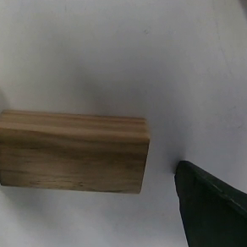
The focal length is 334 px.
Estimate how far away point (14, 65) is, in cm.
12.5
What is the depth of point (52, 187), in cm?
14.0
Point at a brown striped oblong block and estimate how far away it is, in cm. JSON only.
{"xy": [72, 150], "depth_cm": 12.9}
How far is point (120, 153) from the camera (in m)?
0.129
